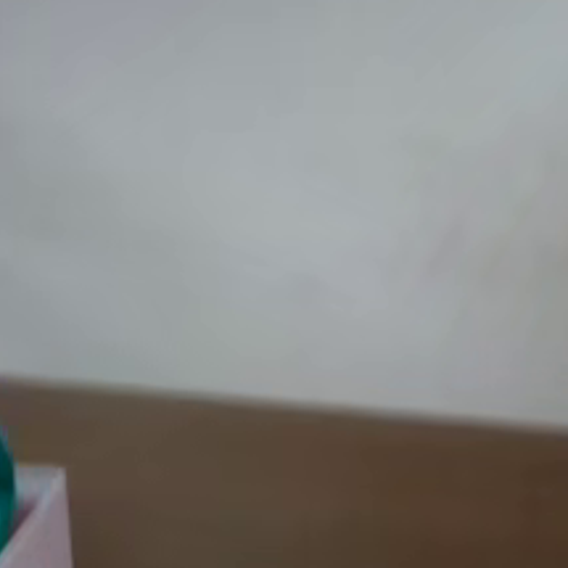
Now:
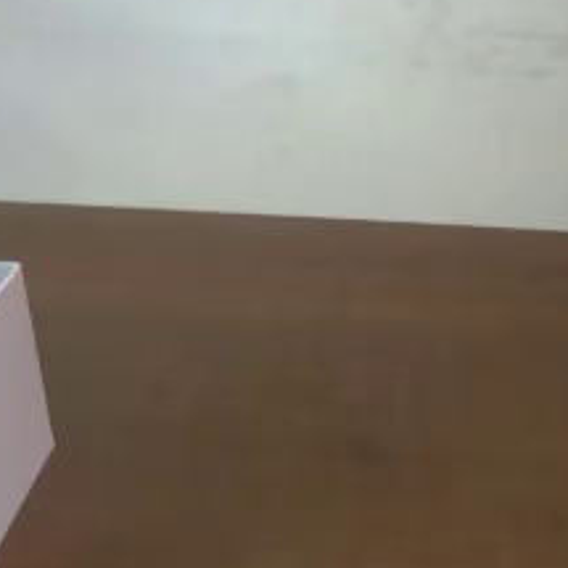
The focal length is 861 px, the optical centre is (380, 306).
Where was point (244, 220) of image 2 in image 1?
[265, 410]
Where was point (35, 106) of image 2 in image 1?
[78, 298]
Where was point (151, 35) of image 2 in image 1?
[191, 240]
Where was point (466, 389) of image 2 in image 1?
out of view
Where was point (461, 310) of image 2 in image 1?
[471, 512]
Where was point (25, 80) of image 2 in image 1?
[71, 274]
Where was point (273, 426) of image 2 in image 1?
out of view
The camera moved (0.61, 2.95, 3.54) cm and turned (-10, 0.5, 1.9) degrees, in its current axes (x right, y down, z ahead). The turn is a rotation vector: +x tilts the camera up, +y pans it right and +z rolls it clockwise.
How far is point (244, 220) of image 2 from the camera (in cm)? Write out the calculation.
Same point in image 1: (265, 410)
Lens distortion: small
With the camera's turn undone = (265, 410) rotated by (10, -0.5, -1.9) degrees = (259, 263)
Parallax in y = 263 − 220 = 43 px
Pixels from centre = 263 − 306 = -43 px
Depth = (focal length × move down − pixels from centre × move ahead) ÷ parallax = (861 × 2.95 − (-43) × 3.54) ÷ 43 = (2539.95 − (-152.22)) ÷ 43 = 2692.17 ÷ 43 = 62.6 cm
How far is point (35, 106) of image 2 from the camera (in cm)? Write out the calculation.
Same point in image 1: (78, 298)
Lens distortion: small
With the camera's turn undone = (78, 298) rotated by (10, -0.5, -1.9) degrees = (62, 156)
Parallax in y = 156 − 106 = 50 px
Pixels from centre = 156 − 306 = -150 px
Depth = (focal length × move down − pixels from centre × move ahead) ÷ parallax = (861 × 2.95 − (-150) × 3.54) ÷ 50 = (2539.95 − (-531)) ÷ 50 = 3070.95 ÷ 50 = 61.4 cm
